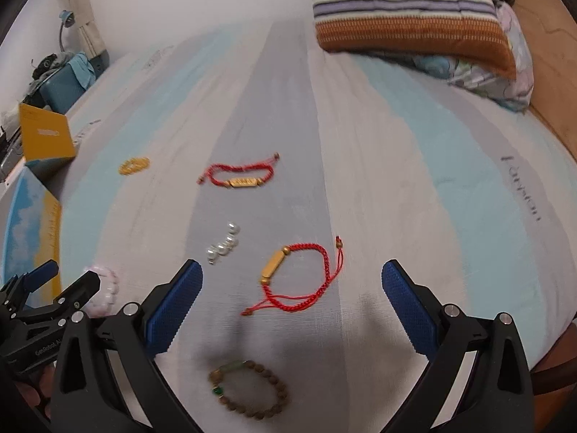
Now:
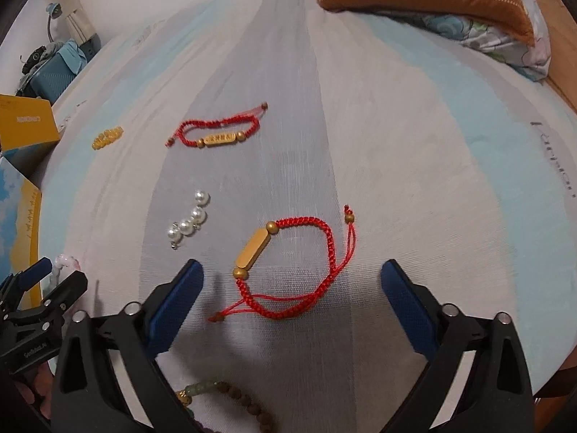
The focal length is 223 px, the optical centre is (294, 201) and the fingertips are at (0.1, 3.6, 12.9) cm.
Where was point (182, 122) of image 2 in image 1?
[211, 165]
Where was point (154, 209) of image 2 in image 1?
[192, 233]
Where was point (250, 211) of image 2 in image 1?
[270, 238]
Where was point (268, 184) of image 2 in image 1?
[282, 219]
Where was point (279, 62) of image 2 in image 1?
[285, 111]
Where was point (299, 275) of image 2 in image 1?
[305, 282]
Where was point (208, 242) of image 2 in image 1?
[239, 260]
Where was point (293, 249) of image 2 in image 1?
[301, 265]
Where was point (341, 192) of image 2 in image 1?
[334, 226]
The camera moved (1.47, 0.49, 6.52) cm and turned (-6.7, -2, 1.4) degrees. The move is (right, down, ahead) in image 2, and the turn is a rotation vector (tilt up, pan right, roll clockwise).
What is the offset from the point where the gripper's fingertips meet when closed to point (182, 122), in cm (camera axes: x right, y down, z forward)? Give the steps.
Same point in image 1: (211, 165)
Lens distortion: too large to triangulate
Depth by eye ≈ 19.1 cm
Right of the camera ≈ -11.0 cm
Down from the camera ≈ -7.7 cm
Offset = (right, down, depth) − fingertips = (-11.0, -7.7, 19.1) − (0.1, 3.6, 12.9) = (-11.1, -11.3, 6.2) cm
If I closed now, would that point be between the fingertips? no
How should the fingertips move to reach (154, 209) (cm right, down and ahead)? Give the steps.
Same point in image 1: (192, 233)
Lens distortion: too large to triangulate
Depth by eye ≈ 15.6 cm
Right of the camera ≈ -11.4 cm
Down from the camera ≈ 0.6 cm
Offset = (right, down, depth) − fingertips = (-11.4, 0.6, 15.6) − (0.1, 3.6, 12.9) = (-11.5, -3.0, 2.7) cm
If I closed now, would that point be between the fingertips? no
